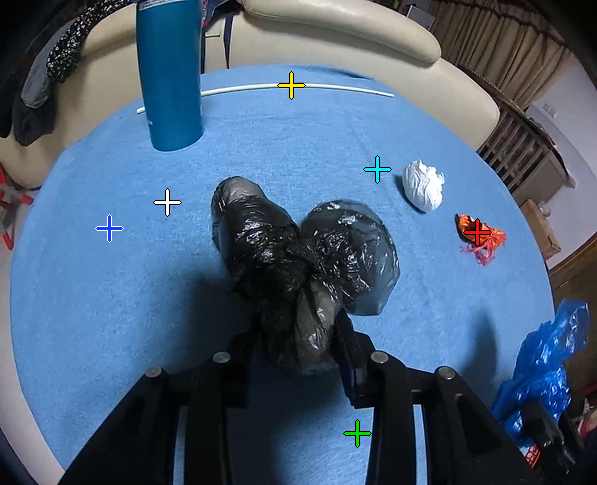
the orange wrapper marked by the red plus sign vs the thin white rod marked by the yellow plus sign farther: the thin white rod
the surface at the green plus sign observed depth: 8 centimetres
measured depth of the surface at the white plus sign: 13 centimetres
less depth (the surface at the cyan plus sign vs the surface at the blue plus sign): the surface at the blue plus sign
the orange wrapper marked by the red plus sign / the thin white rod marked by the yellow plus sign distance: 29 centimetres
